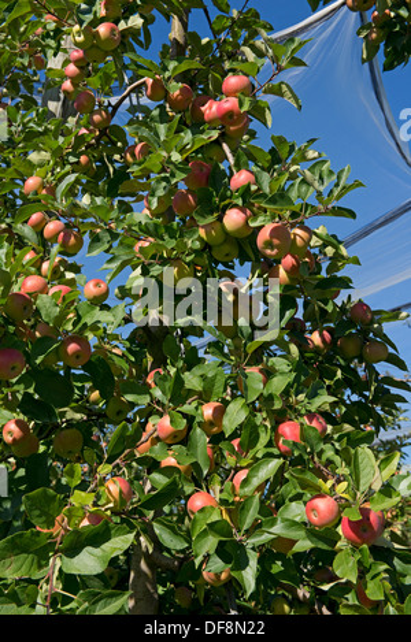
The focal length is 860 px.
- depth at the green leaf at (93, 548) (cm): 136
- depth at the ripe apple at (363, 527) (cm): 145
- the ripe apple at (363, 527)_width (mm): 71
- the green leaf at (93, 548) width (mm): 69
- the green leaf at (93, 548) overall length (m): 0.12
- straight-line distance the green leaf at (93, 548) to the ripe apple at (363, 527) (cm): 45
